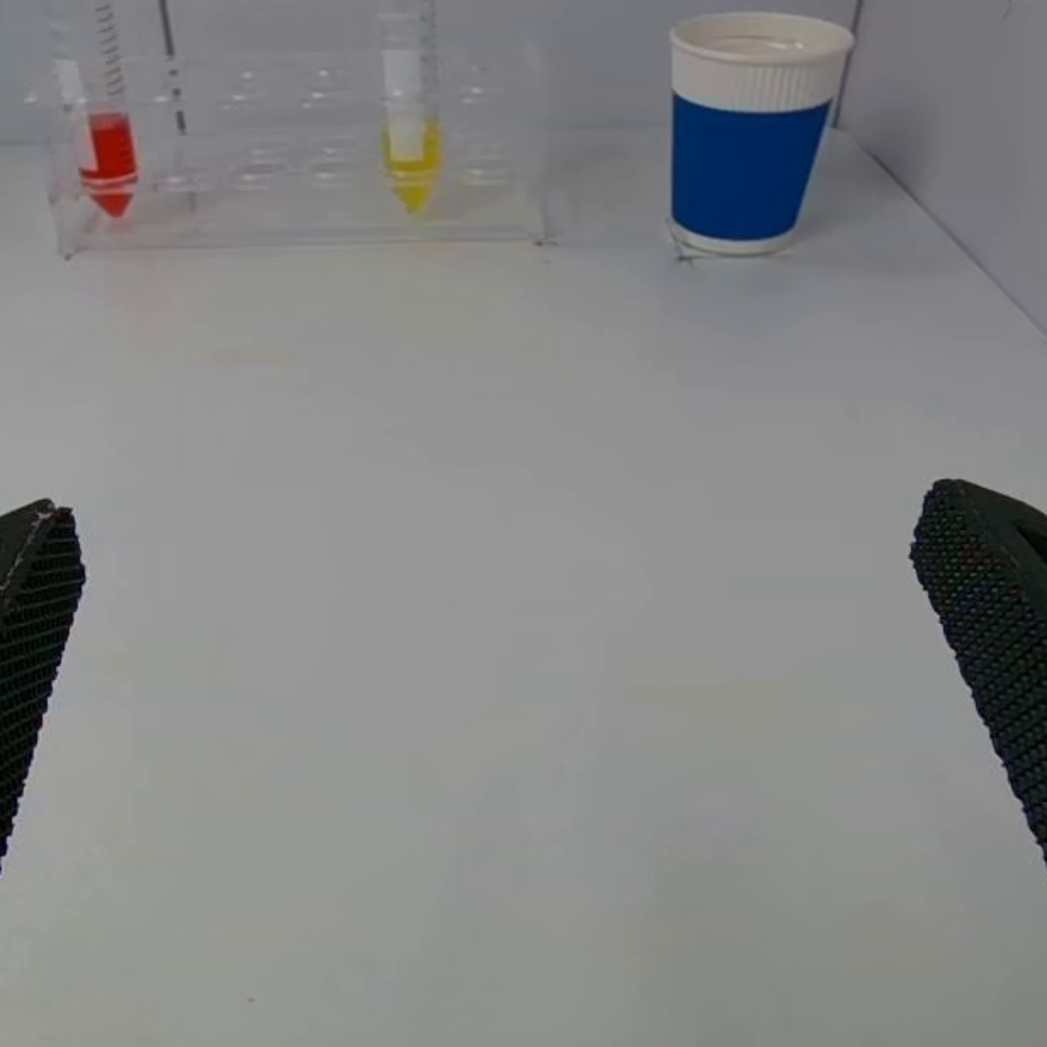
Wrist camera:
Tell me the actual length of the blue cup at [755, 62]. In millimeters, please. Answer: around 110 mm
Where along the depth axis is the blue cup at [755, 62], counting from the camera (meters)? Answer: around 0.454 m
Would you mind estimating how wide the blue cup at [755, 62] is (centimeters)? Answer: around 6.5 cm
